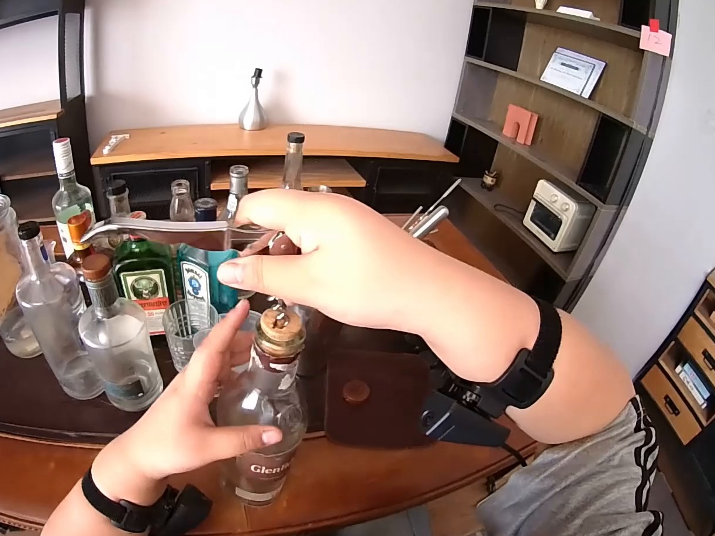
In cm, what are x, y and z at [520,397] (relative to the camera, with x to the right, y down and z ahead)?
(10.5, 8.2, 20.0)

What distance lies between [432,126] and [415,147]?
0.381 metres

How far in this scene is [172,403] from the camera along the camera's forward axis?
0.732 ft

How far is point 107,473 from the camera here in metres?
0.197

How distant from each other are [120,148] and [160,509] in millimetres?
1498

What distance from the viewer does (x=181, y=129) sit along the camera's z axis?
1.498 metres

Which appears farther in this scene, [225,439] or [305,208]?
[225,439]

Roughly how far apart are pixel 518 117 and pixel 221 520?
214.7 centimetres

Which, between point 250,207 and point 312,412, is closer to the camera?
point 250,207

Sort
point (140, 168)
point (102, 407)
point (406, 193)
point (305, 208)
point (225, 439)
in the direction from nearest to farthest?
point (305, 208), point (225, 439), point (102, 407), point (140, 168), point (406, 193)

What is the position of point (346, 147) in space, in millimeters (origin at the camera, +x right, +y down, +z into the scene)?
(-48, -654, 1879)

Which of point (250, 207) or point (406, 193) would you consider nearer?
point (250, 207)

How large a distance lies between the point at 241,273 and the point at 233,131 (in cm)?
170.1

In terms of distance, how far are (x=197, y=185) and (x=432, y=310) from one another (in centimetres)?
149.5

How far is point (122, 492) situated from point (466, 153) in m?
2.339

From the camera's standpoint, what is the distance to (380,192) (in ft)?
6.167

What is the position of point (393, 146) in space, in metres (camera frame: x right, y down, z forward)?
(0.219, -0.688, 1.968)

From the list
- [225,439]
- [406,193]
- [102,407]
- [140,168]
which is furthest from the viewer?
[406,193]

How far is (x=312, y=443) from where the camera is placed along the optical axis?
44.2 cm

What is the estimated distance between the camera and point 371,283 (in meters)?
0.177

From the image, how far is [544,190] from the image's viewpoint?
5.513 ft

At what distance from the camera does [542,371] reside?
0.198m

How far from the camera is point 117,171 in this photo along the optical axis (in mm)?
1212
